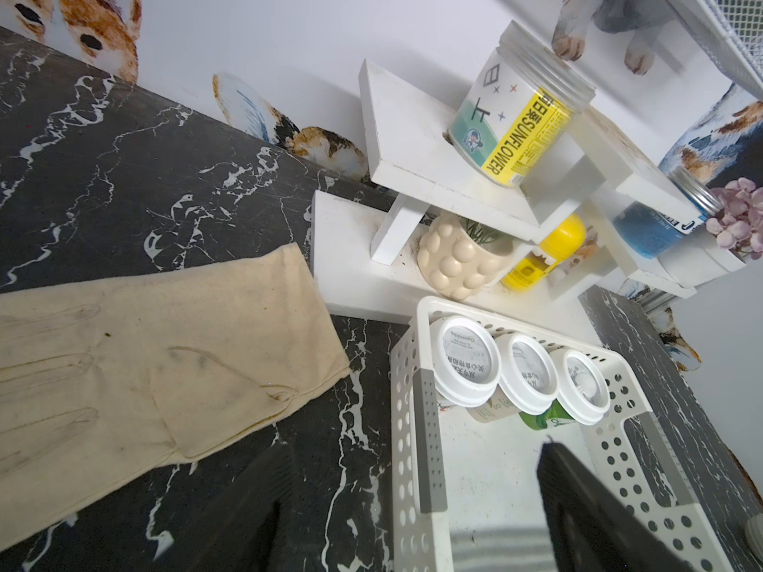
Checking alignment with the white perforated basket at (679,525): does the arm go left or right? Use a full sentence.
With the gripper as reference, the white perforated basket at (679,525) sits to the right.

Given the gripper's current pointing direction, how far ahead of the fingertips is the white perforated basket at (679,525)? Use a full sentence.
Depth-wise, along the approach, the white perforated basket at (679,525) lies in front of the fingers by 11.7 cm.

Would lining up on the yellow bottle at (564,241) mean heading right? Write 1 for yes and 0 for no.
1

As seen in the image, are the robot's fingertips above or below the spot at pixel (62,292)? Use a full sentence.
In the image, the robot's fingertips are below the spot at pixel (62,292).

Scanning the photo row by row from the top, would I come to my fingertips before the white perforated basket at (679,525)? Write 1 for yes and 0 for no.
1.

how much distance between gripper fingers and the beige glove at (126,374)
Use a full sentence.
The beige glove at (126,374) lies roughly 20.3 cm from the fingertips.

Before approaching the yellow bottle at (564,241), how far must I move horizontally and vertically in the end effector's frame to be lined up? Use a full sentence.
To center the yellow bottle at (564,241) on the tool axis, the gripper moves 18.4 cm to the right and 5.5 cm down.

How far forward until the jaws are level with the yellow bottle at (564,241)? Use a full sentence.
The remaining forward travel before the fingers are even with the yellow bottle at (564,241) is 32.2 cm.

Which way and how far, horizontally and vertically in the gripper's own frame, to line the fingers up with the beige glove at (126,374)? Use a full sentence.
To center the beige glove at (126,374) on the tool axis, the gripper moves 17.7 cm to the left and 4.7 cm down.

